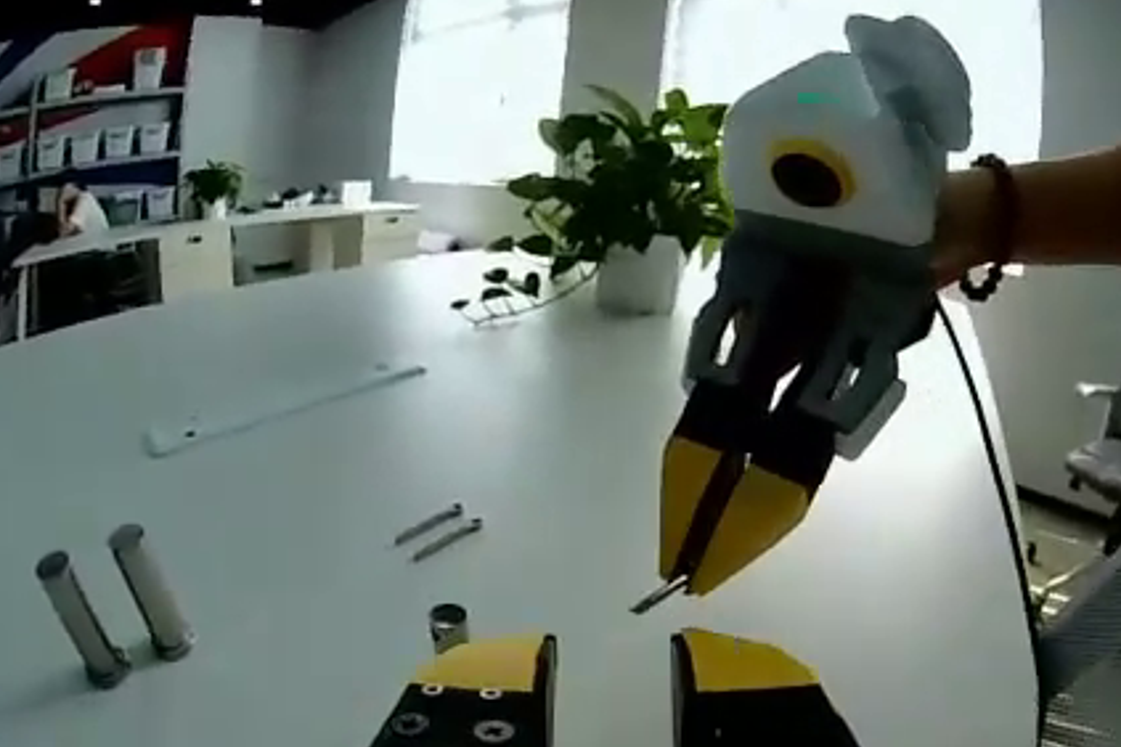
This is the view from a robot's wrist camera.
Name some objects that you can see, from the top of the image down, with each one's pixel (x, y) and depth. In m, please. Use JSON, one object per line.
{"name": "green potted plant", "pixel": [215, 186], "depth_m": 2.502}
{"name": "green potted plant", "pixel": [632, 194], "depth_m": 0.777}
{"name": "white desk", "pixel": [194, 255], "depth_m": 2.159}
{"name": "white plastic strip", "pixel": [173, 438], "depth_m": 0.362}
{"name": "metal cylinder", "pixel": [449, 629], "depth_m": 0.168}
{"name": "metal cylinder", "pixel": [170, 634], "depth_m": 0.183}

